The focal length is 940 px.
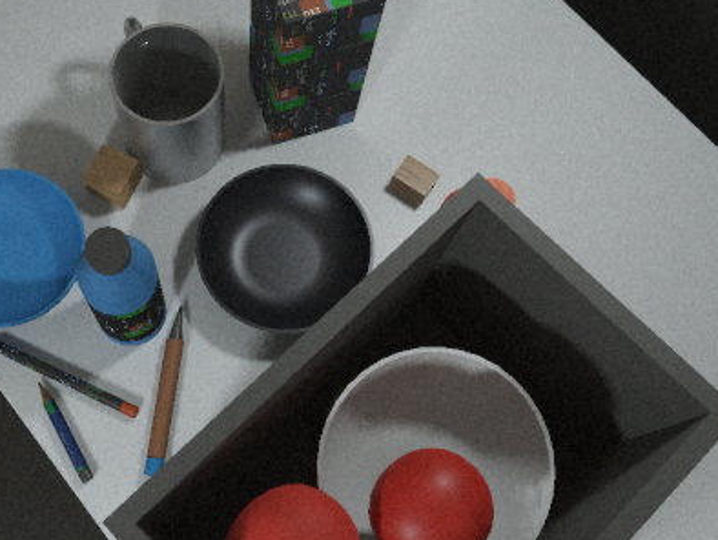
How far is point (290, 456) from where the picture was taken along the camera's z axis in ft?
2.41

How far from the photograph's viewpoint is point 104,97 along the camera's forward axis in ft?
2.66

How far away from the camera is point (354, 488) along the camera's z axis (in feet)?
2.04

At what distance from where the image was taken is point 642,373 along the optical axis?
1.924 feet

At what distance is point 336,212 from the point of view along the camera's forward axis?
788mm

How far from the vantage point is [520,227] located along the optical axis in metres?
0.58

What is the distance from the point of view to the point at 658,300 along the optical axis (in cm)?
81.7

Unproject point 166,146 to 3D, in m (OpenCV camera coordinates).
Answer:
(-0.150, -0.096, 0.722)

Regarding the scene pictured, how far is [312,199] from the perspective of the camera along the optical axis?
791 millimetres

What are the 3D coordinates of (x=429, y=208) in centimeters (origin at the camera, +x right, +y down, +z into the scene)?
(5.8, -5.2, 81.6)

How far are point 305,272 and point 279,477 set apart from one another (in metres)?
0.17

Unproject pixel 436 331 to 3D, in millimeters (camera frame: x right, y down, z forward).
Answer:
(61, 49, 781)

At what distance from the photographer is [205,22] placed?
84.4 centimetres
